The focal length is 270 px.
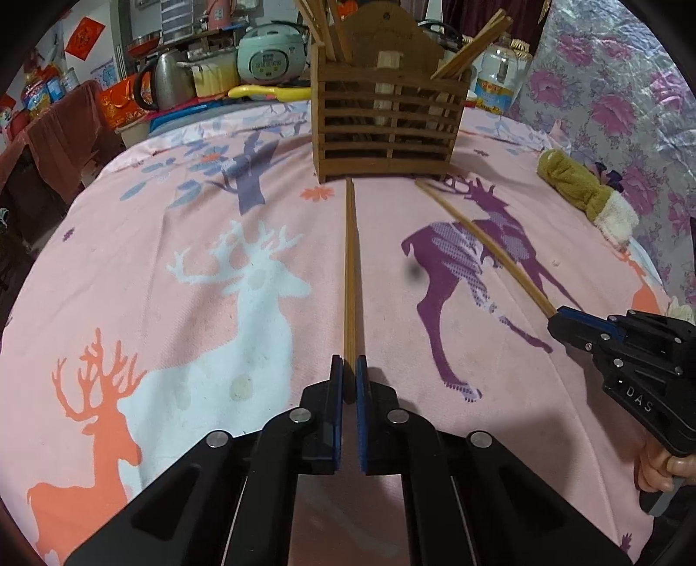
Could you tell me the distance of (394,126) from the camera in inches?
8.28

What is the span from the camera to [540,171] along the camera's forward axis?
31.6 centimetres

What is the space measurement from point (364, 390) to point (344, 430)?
3.6cm

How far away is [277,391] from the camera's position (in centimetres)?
12.2

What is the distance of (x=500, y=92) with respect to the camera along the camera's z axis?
1.524 ft

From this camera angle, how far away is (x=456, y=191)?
25.0cm

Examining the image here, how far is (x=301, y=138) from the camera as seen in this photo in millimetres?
297

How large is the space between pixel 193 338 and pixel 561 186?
0.476m

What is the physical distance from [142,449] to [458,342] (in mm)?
187

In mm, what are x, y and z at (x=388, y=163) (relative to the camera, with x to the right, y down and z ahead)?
(38, -132, 240)

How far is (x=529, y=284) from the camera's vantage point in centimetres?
17.8

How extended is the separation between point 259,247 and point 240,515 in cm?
16.7

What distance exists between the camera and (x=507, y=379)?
0.132 m

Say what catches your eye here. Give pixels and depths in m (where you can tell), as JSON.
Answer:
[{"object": "kettle", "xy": [168, 85]}, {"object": "slatted wooden utensil holder", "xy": [387, 126], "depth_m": 0.209}, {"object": "wooden chopstick", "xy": [350, 270], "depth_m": 0.171}, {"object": "pink deer-print cloth", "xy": [174, 270], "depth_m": 0.162}]

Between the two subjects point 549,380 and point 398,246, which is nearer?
point 549,380

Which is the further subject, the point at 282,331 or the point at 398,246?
the point at 398,246

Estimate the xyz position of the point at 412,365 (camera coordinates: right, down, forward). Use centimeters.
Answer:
(3.3, 3.6, 13.6)

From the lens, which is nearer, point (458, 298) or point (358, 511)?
point (358, 511)
